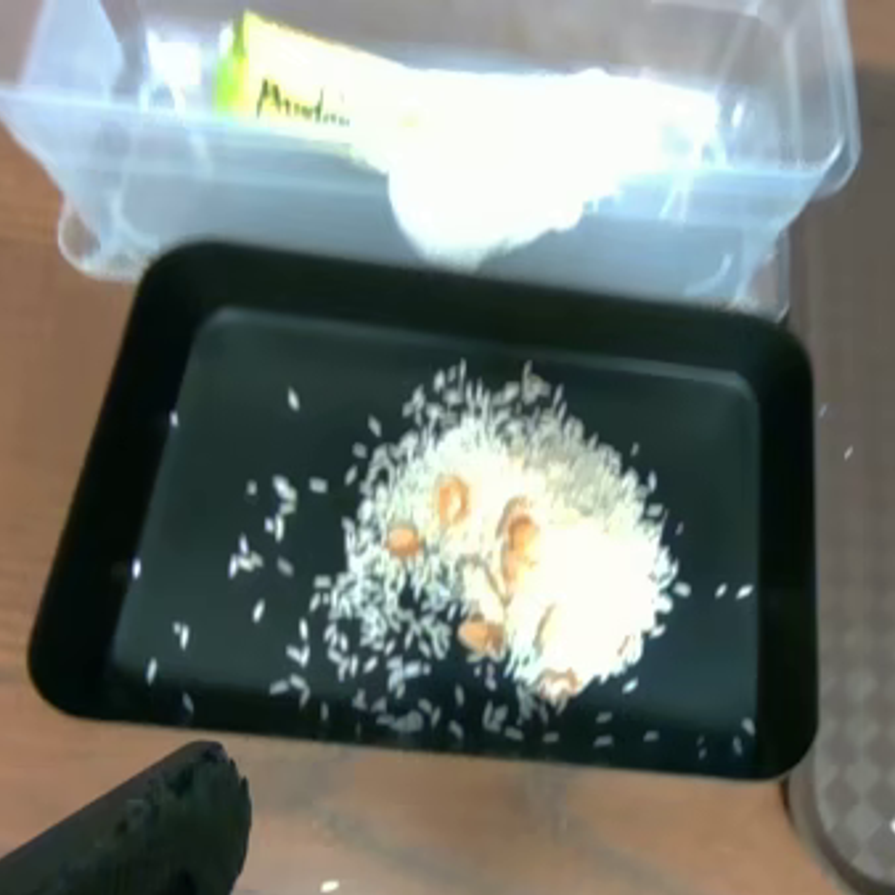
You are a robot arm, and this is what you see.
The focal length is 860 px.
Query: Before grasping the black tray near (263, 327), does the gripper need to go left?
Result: Yes.
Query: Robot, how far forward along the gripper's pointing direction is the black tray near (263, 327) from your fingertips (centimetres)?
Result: 29.0
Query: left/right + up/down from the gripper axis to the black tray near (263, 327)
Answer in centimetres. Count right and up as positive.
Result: [-13.4, -3.2]
